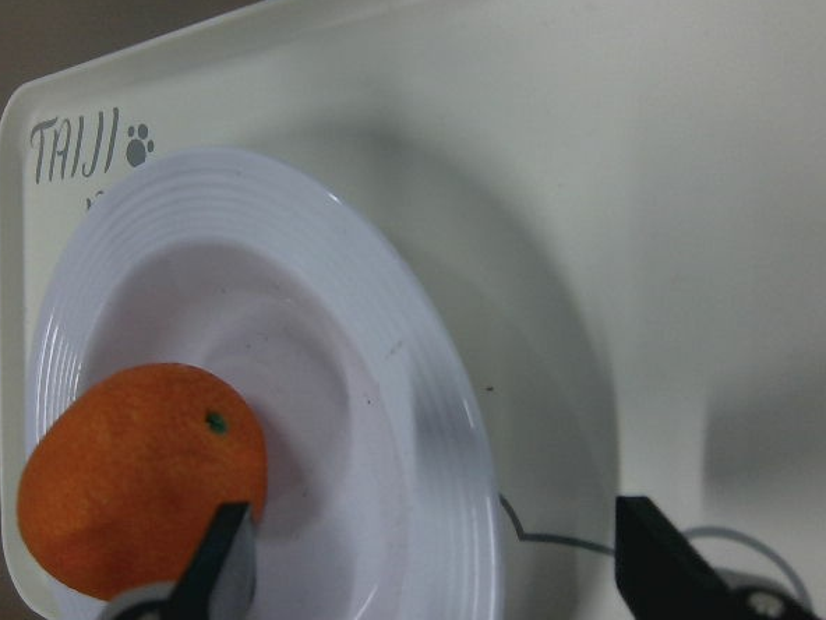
I need the distance between the fingertips and the white round plate seen at x=219, y=263. Report lengths in centimeters. Round it. Leave out the unit.
=> 11
The orange seen at x=126, y=481 sits on which side of the fingers, left or right?
=> left
What is the depth gap between the gripper fingertips and the orange seen at x=126, y=481, along the approach direction only? Report lengths in centimeters. Round it. Leave out the unit.
=> 3
